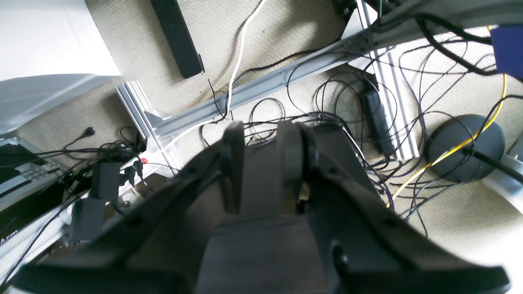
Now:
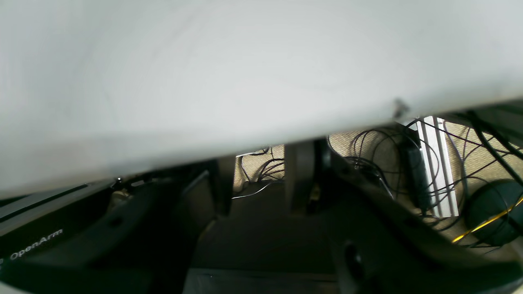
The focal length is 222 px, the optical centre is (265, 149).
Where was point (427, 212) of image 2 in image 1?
[390, 157]
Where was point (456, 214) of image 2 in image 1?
[417, 155]
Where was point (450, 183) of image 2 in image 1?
[408, 122]
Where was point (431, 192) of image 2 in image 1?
[392, 135]
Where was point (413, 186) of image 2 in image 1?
[375, 132]
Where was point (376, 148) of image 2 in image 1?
[337, 99]
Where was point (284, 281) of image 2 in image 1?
[243, 230]
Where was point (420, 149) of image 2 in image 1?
[378, 92]
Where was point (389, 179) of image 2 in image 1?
[353, 130]
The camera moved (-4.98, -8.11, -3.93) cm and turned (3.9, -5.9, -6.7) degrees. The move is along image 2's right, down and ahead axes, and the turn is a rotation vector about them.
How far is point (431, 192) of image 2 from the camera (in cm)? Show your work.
Match in image 1: (392, 135)
Lens distortion: small
Without the rotation = (392, 135) rotated by (-3.9, 5.9, 6.7) degrees = (424, 167)
Parallax in y = 167 − 192 = -25 px
Pixels from centre = 167 − 149 = 18 px
Depth = (focal length × move down − pixels from centre × move ahead) / parallax = (222 × (-8.11) − 18 × (-3.93)) / (-25) = (-1800.42 − (-70.74)) / (-25) = -1729.68 / (-25) = 69.2 cm
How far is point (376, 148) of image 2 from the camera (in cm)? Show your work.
Match in image 1: (337, 99)
Lens distortion: small
Without the rotation = (337, 99) rotated by (-3.9, 5.9, 6.7) degrees = (367, 123)
Parallax in y = 123 − 148 = -25 px
Pixels from centre = 123 − 149 = -26 px
Depth = (focal length × move down − pixels from centre × move ahead) / parallax = (222 × (-8.11) − (-26) × (-3.93)) / (-25) = (-1800.42 − 102.18) / (-25) = -1902.6 / (-25) = 76.1 cm
